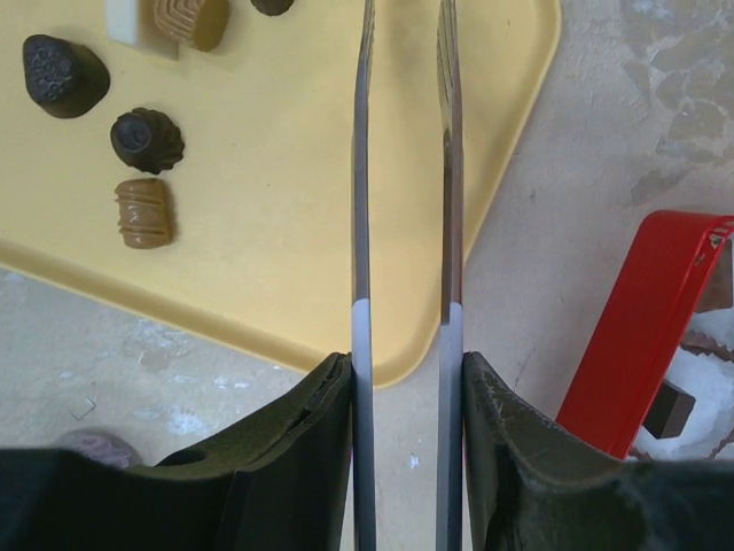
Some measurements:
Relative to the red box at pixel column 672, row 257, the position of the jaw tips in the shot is lower.
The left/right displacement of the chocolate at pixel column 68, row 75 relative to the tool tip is 15 cm to the left.
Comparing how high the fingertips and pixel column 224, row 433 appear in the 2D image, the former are higher.
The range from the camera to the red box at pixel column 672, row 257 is 22 cm.
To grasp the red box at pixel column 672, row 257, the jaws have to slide right.
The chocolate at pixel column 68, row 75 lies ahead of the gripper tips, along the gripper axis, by 12 cm.
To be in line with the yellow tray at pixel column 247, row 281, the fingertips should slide 9 cm to the left.
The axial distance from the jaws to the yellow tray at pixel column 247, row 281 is 8 cm.
